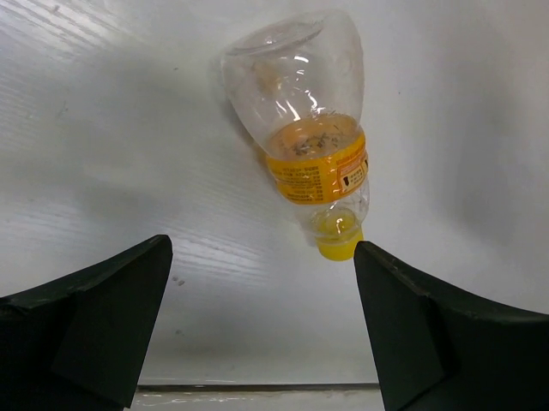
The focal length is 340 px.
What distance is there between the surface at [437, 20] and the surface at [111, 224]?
I get 9.9 in.
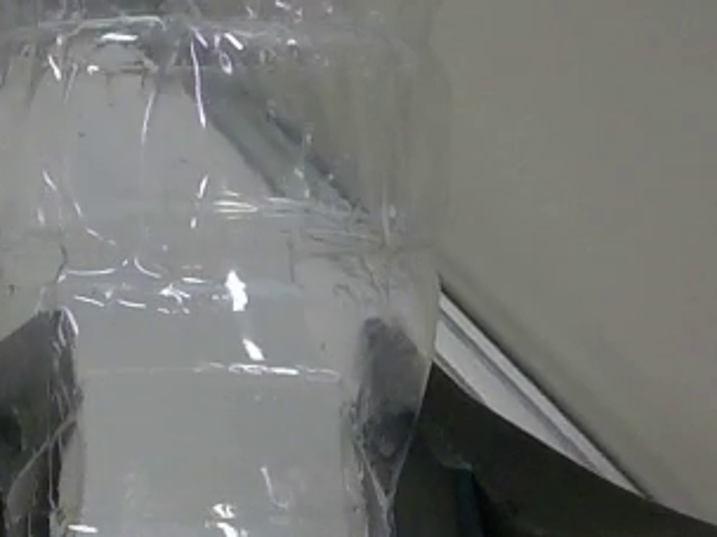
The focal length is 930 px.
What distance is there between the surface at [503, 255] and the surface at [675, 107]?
I get 7.8 in.
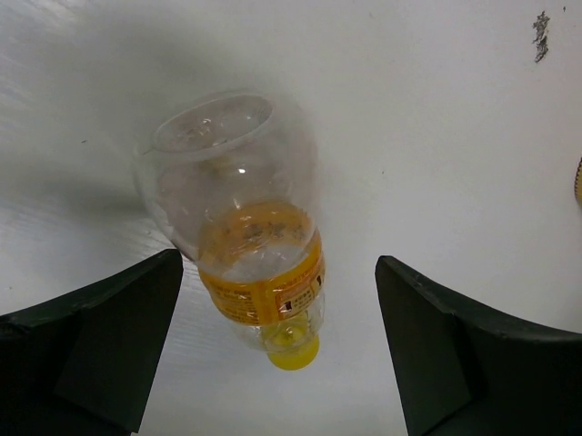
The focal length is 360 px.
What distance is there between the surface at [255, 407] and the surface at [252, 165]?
I get 6.9 in.
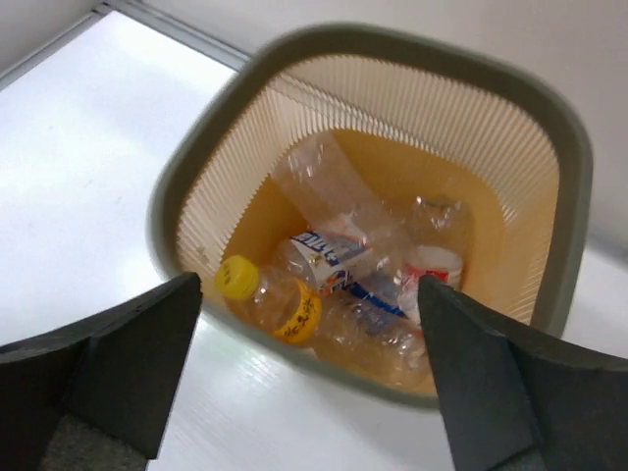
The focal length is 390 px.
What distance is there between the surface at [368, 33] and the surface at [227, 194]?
I get 6.6 in.
